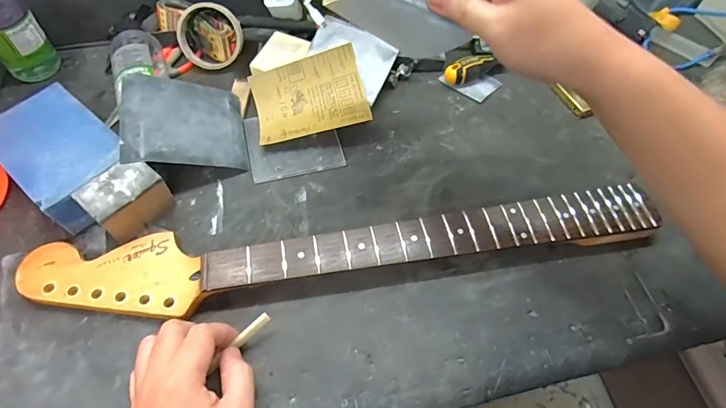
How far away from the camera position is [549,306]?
1.371 feet

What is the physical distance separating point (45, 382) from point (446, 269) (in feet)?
1.27

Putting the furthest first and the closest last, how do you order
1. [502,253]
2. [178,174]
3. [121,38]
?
[121,38], [178,174], [502,253]

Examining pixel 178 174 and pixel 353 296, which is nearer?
pixel 353 296

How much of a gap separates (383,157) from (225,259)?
8.83 inches

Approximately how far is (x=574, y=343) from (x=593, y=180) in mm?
207

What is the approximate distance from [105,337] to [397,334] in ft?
0.91

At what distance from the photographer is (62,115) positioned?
452 millimetres

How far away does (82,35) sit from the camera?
569 millimetres

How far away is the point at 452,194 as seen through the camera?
1.581ft

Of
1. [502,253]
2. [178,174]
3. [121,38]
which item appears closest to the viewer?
[502,253]

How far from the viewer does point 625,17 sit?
2.054ft

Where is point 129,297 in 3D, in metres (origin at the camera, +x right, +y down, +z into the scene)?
(-0.226, 0.090, 0.391)

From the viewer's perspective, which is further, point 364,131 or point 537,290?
point 364,131

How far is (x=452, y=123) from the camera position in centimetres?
54.3

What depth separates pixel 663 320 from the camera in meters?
0.42

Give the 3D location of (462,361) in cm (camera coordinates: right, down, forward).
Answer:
(9.1, 14.6, 38.8)

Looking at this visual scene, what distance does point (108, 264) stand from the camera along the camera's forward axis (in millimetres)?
404

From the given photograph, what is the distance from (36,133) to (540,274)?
1.841 feet

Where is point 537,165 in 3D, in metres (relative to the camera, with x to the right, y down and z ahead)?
(0.215, -0.048, 0.516)

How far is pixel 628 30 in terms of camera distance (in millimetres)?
625

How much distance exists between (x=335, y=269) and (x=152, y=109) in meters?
0.27

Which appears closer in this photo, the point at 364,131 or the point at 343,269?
the point at 343,269
